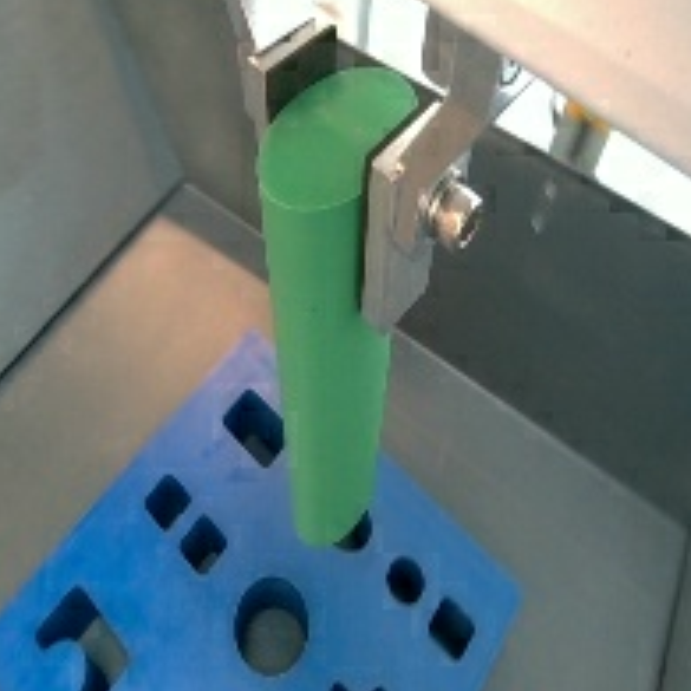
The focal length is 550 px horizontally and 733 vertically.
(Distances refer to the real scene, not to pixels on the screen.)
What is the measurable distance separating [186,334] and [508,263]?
260 millimetres

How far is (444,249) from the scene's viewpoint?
0.432m

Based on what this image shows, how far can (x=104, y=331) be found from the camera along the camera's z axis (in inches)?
17.86

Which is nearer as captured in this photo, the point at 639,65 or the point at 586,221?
the point at 639,65

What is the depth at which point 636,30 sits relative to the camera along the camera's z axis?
0.215 ft

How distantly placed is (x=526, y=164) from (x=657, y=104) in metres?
0.331

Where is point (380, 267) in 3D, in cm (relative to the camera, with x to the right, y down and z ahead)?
(0.8, -1.3, 12.5)

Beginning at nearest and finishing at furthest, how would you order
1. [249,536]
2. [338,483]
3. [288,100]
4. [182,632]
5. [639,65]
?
1. [639,65]
2. [288,100]
3. [338,483]
4. [182,632]
5. [249,536]

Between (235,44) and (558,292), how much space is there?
11.40 inches

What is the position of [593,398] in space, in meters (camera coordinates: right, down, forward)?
(0.184, 0.030, 0.420)

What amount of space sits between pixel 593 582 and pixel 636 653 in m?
0.041

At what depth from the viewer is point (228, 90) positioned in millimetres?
468

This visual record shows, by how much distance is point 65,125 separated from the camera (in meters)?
0.466

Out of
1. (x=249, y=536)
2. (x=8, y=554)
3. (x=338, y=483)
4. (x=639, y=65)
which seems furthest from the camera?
(x=8, y=554)

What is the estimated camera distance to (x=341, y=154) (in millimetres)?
125

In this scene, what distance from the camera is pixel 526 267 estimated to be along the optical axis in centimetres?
40.7

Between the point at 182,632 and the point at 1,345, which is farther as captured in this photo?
the point at 1,345

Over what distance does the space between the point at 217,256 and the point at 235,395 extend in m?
0.151

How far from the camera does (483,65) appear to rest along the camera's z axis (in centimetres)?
9.8

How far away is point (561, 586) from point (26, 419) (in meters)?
0.407

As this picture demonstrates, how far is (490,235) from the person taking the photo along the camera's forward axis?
410 mm

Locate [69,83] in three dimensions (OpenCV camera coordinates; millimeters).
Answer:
(-242, -172, 470)

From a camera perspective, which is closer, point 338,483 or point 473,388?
point 338,483
